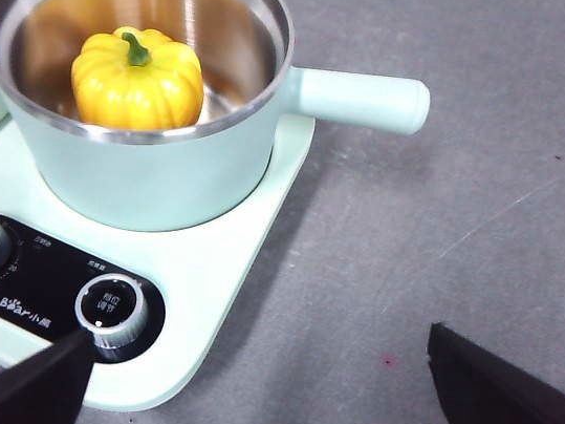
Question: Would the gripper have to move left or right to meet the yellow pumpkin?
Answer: left

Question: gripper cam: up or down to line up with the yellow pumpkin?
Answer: up

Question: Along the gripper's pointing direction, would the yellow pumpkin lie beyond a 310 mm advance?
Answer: no

